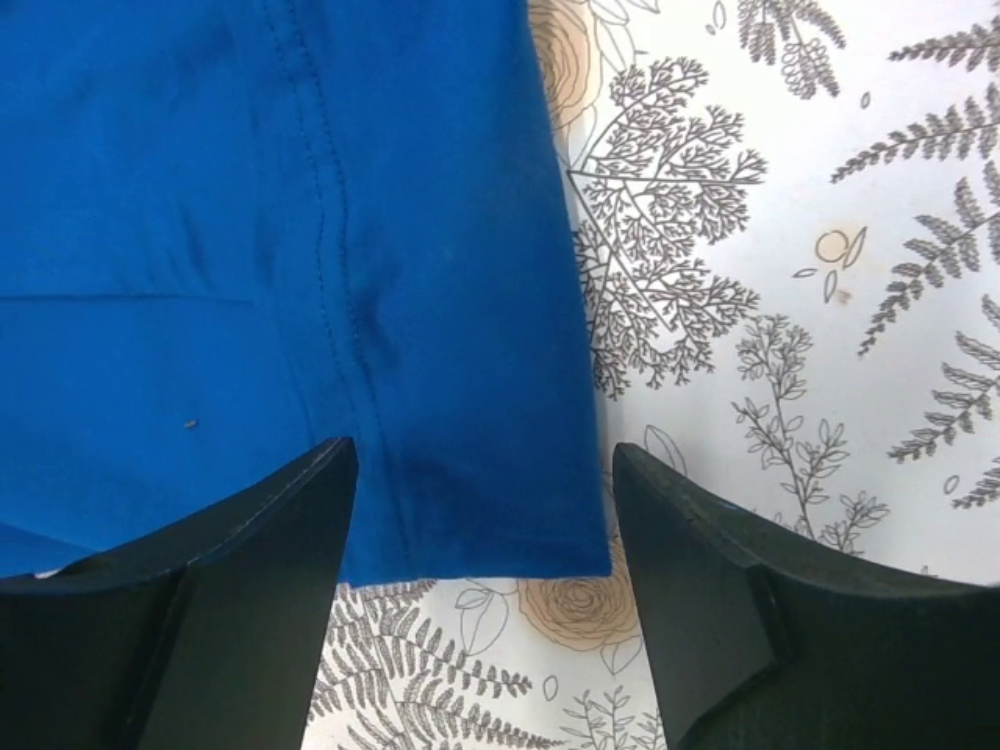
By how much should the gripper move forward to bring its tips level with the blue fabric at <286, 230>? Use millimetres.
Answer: 60 mm
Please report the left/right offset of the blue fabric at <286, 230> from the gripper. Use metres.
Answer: left 0.055 m
